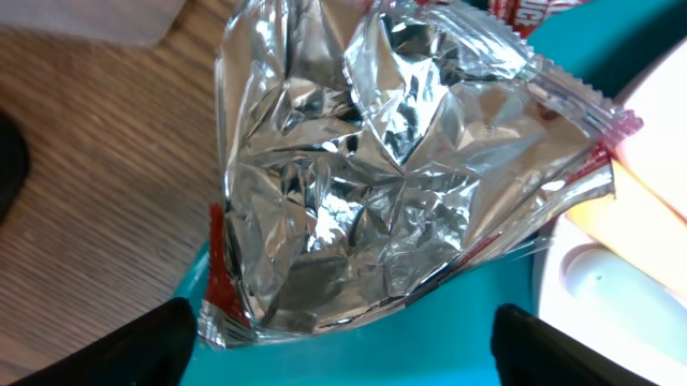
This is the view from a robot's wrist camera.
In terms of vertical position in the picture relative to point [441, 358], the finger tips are further up.
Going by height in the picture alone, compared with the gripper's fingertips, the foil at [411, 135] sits higher.
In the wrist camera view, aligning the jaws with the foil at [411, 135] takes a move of 0.02m to the right and 0.05m up.
